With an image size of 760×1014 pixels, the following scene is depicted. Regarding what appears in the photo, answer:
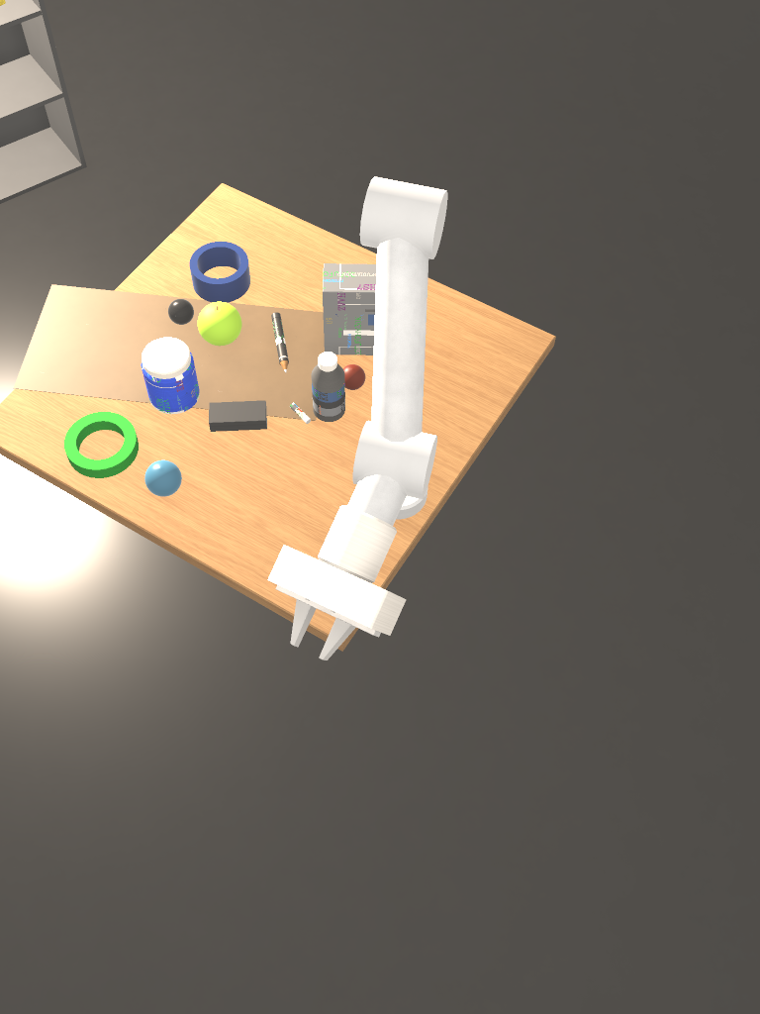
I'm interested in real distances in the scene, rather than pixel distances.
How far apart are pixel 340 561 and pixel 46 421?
2.692 feet

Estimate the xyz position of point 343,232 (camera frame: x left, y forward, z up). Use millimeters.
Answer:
(96, 2937, 727)

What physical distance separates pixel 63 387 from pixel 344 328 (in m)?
0.479

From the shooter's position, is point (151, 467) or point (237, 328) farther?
point (237, 328)

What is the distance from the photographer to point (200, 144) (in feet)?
10.200

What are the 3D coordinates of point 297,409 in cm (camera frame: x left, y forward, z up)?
(13.6, 182.2, 16.0)

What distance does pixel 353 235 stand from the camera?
2932 mm

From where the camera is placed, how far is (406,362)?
3.923 feet

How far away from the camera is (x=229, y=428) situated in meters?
1.802

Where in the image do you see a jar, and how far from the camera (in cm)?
(169, 375), 174.0 cm

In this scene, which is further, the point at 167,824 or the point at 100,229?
the point at 100,229

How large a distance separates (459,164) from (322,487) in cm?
164.6

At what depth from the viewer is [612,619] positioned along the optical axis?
234.7 centimetres

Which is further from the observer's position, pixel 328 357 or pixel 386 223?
pixel 328 357

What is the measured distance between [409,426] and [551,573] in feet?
4.138

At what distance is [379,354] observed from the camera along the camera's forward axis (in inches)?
47.42

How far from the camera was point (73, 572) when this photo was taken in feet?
7.813

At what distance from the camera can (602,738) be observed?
220.7 cm
